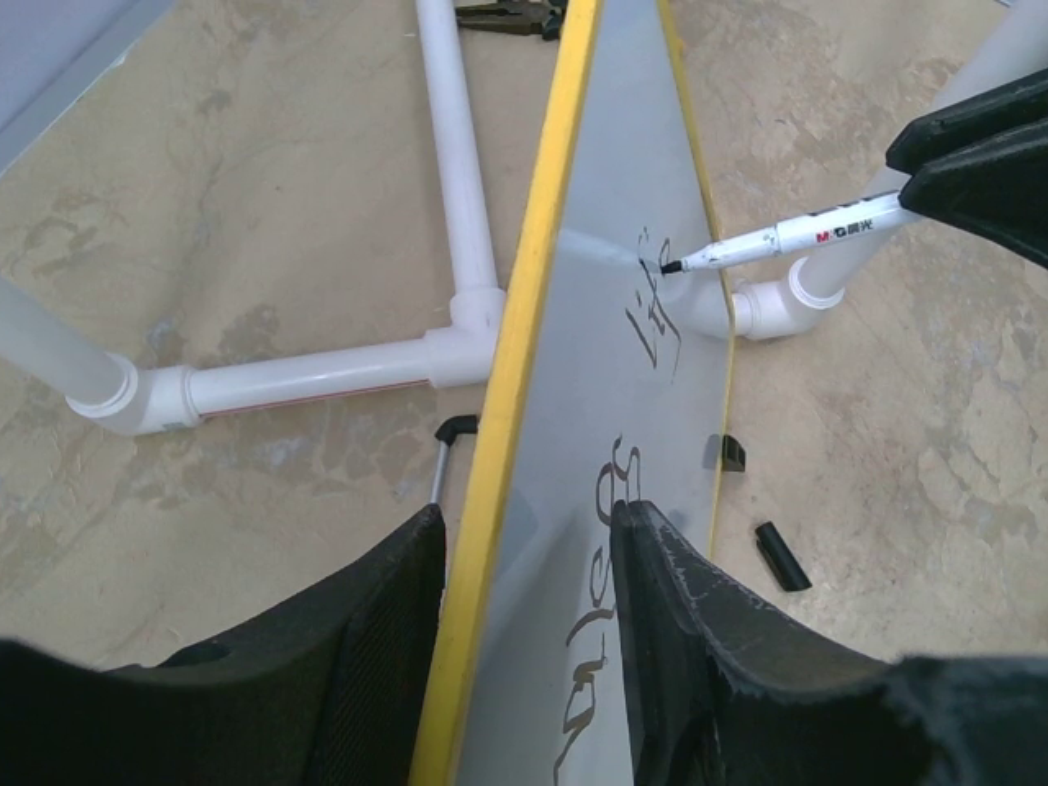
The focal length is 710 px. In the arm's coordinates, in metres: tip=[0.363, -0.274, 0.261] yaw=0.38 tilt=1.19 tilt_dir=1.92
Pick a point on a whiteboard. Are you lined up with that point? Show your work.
Whiteboard: pixel (632, 352)
Going straight down, the gripper lands at: (541, 514)
Offset right in the picture ≈ 0.024 m
Offset up in the picture ≈ 0.047 m
Picture right, in the arm's axes = (cos(yaw), sin(yaw)) = (cos(0.38), sin(0.38)) = (0.929, 0.371)
Picture up, in the arm's axes = (-sin(yaw), cos(yaw)) = (-0.371, 0.929)
Move = offset right * picture right + offset up * picture up = 0.024 * (0.929, 0.371) + 0.047 * (-0.371, 0.929) = (0.005, 0.053) m
New position = tip + move = (0.363, -0.274) + (0.005, 0.053) = (0.368, -0.221) m
Length of the move = sqrt(0.005^2 + 0.053^2) = 0.053 m
Lined up (within 0.02 m)? 0.053 >= 0.02, so no
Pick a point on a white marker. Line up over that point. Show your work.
White marker: pixel (873, 213)
Going straight down, the gripper lands at: (541, 514)
Offset right in the picture ≈ 0.088 m
Offset up in the picture ≈ 0.083 m
Picture right, in the arm's axes = (cos(yaw), sin(yaw)) = (cos(0.38), sin(0.38)) = (0.929, 0.371)
Picture up, in the arm's axes = (-sin(yaw), cos(yaw)) = (-0.371, 0.929)
Move = offset right * picture right + offset up * picture up = 0.088 * (0.929, 0.371) + 0.083 * (-0.371, 0.929) = (0.051, 0.110) m
New position = tip + move = (0.363, -0.274) + (0.051, 0.110) = (0.414, -0.164) m
Length of the move = sqrt(0.051^2 + 0.110^2) = 0.121 m
Lined up before moving (within 0.02 m)? 0.121 >= 0.02, so no
